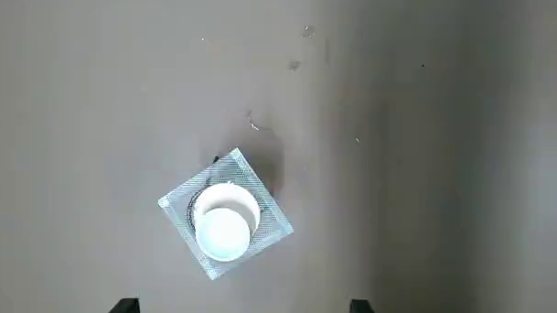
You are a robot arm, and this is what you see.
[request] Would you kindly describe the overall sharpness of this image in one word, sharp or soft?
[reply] Soft
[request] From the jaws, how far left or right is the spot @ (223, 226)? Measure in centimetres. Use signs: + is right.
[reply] -4.7
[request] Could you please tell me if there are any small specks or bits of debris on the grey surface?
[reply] Yes, there are a few small specks scattered on the grey surface.
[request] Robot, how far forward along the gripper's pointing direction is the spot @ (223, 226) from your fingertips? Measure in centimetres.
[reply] 27.0
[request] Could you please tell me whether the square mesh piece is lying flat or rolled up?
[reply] The square mesh piece is lying flat.
